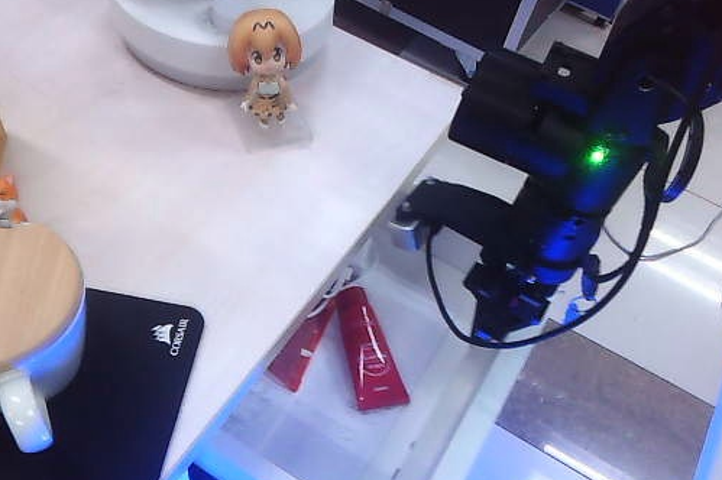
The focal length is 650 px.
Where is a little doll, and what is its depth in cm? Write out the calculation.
Location: (264, 42)
Opposite edges: (256, 11), (280, 122)
Apparent size = √((280 - 256)² + (122 - 11)²) = 114 px
Actual size ≈ 8.7 cm
Depth = focal length · actual size / apparent size = 650 · 8.7 / 114 = 49.6 cm
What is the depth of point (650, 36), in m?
0.31
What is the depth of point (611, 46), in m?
0.33
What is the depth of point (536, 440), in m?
1.24
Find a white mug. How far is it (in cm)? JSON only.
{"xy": [16, 392], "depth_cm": 33.4}
